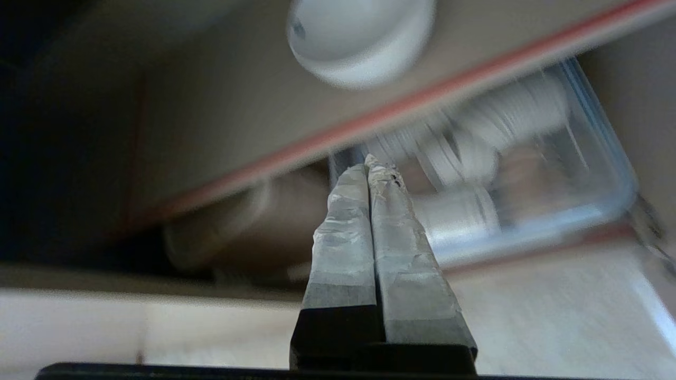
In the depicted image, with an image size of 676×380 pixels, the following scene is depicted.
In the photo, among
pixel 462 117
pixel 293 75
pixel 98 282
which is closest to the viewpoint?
pixel 98 282

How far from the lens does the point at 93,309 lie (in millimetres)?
235

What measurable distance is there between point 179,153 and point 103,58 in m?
0.24

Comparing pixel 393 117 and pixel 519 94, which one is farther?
pixel 519 94

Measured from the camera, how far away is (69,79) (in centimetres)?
54.7

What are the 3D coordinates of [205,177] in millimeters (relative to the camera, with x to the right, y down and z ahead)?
(-154, -16, 387)

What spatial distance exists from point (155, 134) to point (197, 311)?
280 millimetres

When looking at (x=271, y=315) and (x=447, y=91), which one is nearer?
(x=447, y=91)

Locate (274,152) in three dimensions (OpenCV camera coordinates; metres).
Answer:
(-0.066, -0.040, 0.346)

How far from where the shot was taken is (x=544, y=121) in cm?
42.7

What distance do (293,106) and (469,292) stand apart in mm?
427

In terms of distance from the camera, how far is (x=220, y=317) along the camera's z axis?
1.087ft

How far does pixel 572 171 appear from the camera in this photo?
1.271ft

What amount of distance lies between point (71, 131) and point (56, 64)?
140mm

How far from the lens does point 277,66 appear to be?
0.38 metres

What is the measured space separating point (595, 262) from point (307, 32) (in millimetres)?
503

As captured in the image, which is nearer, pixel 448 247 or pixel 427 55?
pixel 427 55

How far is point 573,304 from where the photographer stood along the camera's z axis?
0.57m

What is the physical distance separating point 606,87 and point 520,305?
397mm

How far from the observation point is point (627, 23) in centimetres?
21.4

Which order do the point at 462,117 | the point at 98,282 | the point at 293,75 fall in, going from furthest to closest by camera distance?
the point at 462,117 → the point at 293,75 → the point at 98,282

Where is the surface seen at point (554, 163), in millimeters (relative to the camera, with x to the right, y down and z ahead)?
(264, -34, 416)

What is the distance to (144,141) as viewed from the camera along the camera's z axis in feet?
1.56
